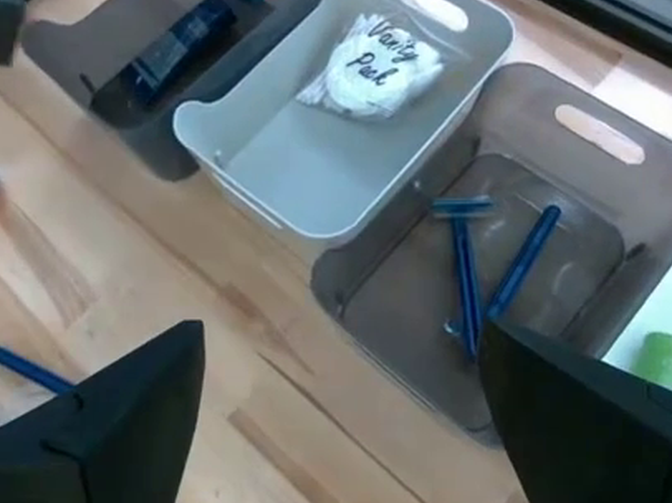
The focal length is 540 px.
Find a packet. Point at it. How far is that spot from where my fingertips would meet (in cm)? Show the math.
Where the fingertips would meet: at (354, 349), depth ≈ 10.9 cm
Packet: at (379, 62), depth ≈ 38.0 cm
Forward = object depth − fingertip depth = 38.0 − 10.9 = 27.1 cm
Right of the fingertips ≈ 4.4 cm
Down from the fingertips ≈ -15.7 cm
Total distance = √(forward² + right² + down²) = √(27.1² + 4.4² + (-15.7)²) = 31.6 cm
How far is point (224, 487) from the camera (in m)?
0.326
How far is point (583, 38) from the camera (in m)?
0.418
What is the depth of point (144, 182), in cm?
41.4
